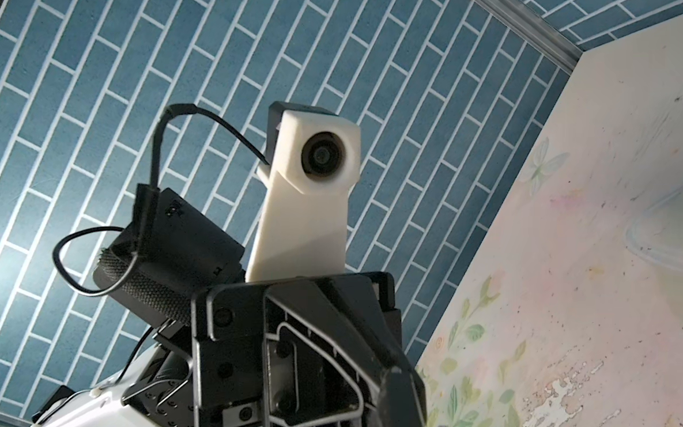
Q1. What is the distance between the camera and the spot at (619,166)?
(a) 43.5 centimetres (b) 28.6 centimetres
A1. a

Q2. Determine whether the spot at (650,384) is located at a distance greater than 18 centimetres from the camera.
(a) No (b) Yes
A2. b

Q3. Tell me how far into the scene the spot at (378,138) sits, measured from the camera.
(a) 155.4 centimetres (b) 71.3 centimetres
A3. b

Q4. Depth-wise, the spot at (570,172) or the spot at (182,38): which comes first?
(a) the spot at (570,172) (b) the spot at (182,38)
A4. a

Q5. From the camera, how far is the spot at (617,113)?
(a) 48.5 centimetres (b) 78.4 centimetres
A5. a

